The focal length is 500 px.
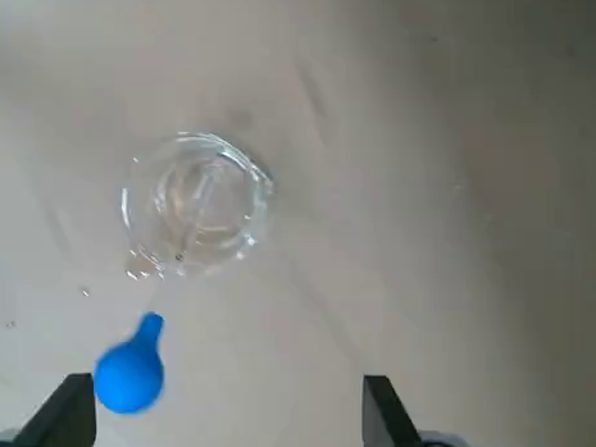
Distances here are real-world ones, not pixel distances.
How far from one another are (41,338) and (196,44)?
0.964ft

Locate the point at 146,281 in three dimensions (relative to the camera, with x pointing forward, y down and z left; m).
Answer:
(0.430, 0.051, 0.133)

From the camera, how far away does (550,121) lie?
17.58 inches

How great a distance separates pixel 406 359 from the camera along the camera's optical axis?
17.87 inches

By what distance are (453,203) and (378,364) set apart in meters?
0.157

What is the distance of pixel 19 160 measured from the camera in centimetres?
41.2

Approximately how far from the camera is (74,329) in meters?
0.429

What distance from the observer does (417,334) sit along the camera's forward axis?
0.453 meters

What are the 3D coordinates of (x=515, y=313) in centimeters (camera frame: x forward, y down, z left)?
(45.8, 8.0, -19.3)

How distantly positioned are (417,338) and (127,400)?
0.293 m

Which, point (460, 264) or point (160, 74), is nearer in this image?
point (160, 74)

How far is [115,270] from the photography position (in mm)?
427

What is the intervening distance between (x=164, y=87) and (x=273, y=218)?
0.483ft

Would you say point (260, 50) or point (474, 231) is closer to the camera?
point (260, 50)

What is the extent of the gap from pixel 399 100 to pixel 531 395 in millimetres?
290

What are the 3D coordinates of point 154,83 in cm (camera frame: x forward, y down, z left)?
(41.6, -12.1, 12.4)

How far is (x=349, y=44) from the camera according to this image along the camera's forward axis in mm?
427

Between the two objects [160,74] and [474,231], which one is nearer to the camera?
[160,74]

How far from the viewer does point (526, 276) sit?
17.96 inches

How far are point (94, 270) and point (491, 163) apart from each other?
1.185 feet

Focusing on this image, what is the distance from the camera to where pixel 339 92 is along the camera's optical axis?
16.92 inches
